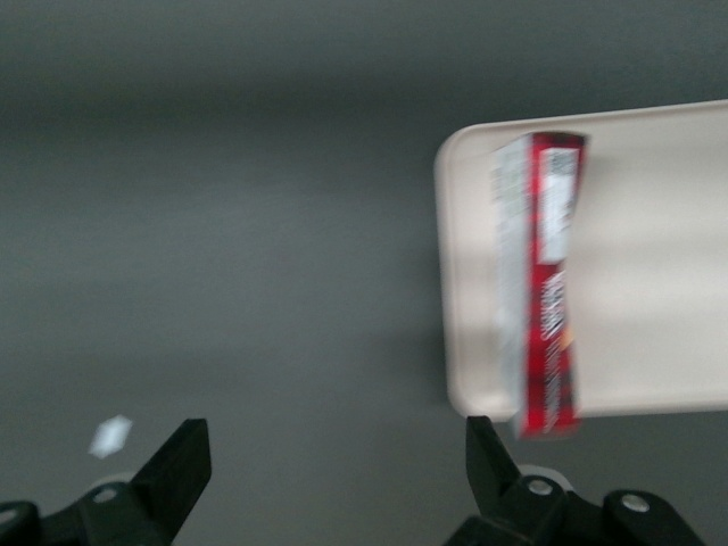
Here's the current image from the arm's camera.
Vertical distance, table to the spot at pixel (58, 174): 0 centimetres
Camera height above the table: 40 centimetres
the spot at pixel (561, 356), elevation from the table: 9 centimetres
